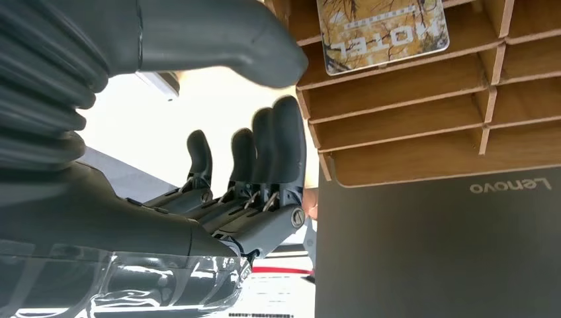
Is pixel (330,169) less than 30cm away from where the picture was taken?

Yes.

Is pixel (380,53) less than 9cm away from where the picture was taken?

No.

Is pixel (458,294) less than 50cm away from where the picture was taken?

Yes.

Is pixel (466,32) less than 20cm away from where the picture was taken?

Yes.

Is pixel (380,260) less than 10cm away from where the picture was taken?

No.

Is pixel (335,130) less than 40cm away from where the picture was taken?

Yes.

